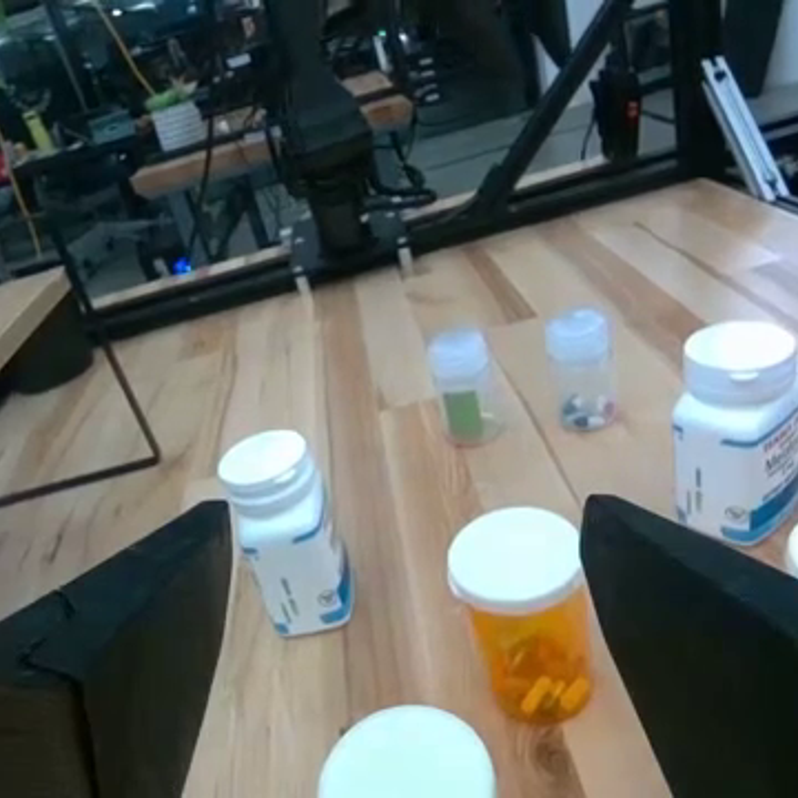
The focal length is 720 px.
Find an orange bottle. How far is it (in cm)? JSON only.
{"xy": [513, 561], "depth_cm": 23.1}
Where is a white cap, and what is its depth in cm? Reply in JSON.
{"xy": [408, 754], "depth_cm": 18.3}
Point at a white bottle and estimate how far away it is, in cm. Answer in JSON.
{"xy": [739, 413], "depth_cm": 27.0}
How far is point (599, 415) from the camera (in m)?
0.40
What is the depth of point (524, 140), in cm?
71.8
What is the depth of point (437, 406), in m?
0.46
